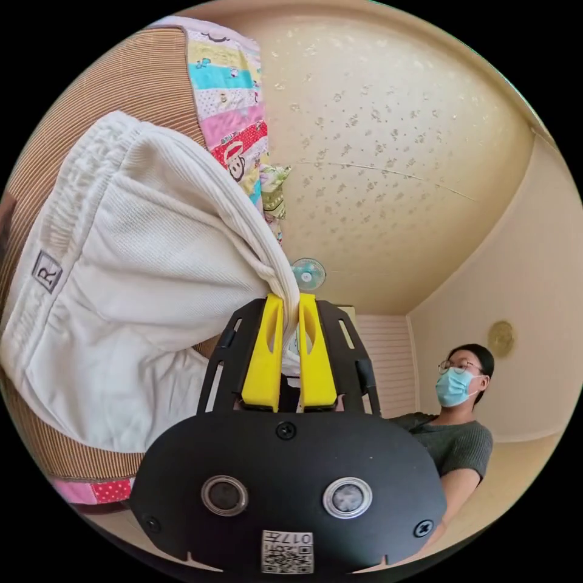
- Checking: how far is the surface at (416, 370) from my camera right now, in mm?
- Around 2596 millimeters.
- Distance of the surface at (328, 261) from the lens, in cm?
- Estimated at 191.2 centimeters.
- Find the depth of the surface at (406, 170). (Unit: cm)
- Somewhere near 90.0 centimeters.
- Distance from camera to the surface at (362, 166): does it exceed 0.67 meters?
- Yep
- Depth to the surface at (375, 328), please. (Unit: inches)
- Depth: 116.1 inches.
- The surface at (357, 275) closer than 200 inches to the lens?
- Yep
